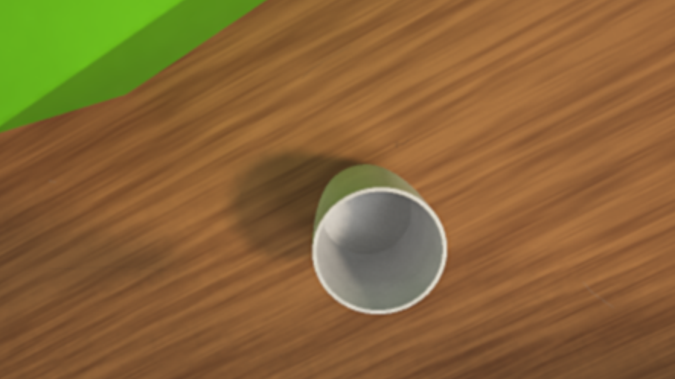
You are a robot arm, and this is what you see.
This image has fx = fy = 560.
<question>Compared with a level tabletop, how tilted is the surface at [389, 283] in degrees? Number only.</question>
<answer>87</answer>
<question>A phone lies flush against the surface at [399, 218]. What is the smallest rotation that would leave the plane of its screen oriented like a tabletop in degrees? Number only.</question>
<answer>0</answer>
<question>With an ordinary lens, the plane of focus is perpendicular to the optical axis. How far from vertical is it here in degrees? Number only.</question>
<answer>74</answer>
